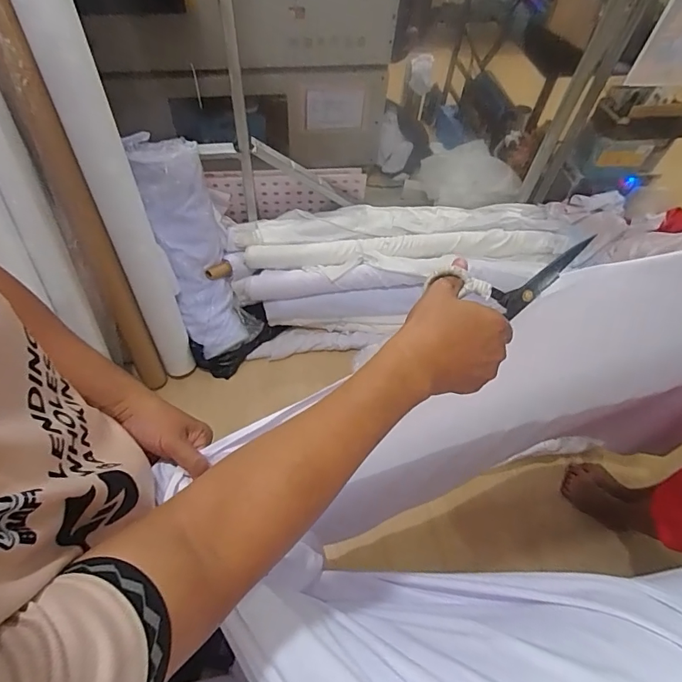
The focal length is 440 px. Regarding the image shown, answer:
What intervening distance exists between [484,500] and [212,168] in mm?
1623

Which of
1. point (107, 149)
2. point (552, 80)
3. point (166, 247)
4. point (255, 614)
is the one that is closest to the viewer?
point (255, 614)

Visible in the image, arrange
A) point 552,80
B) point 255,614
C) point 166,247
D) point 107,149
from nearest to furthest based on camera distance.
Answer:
point 255,614
point 107,149
point 166,247
point 552,80

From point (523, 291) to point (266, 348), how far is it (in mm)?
1384

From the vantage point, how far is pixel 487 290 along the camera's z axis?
45.0 centimetres

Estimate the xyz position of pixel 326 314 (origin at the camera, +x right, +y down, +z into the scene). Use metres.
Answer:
(-0.059, -0.105, 1.727)

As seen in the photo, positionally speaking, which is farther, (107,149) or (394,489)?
(107,149)

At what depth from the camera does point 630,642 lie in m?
0.462

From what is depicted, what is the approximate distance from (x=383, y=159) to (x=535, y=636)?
2.359m

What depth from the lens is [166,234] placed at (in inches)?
59.00

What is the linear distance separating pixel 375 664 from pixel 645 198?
227.5 centimetres

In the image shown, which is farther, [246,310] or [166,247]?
[246,310]

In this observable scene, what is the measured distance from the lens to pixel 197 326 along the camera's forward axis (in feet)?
5.345

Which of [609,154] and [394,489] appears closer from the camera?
[394,489]

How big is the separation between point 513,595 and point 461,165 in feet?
5.900

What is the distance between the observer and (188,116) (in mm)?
1973

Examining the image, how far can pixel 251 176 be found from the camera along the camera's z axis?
64.90 inches

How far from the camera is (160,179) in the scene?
55.71 inches

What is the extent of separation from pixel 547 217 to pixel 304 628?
6.083 feet

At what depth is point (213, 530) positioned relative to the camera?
1.017 ft

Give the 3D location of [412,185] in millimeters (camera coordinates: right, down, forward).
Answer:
(394, -851, 2411)

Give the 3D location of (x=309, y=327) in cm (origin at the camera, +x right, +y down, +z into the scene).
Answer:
(-12.8, -5.4, 179.7)

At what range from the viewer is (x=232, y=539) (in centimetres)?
30.2
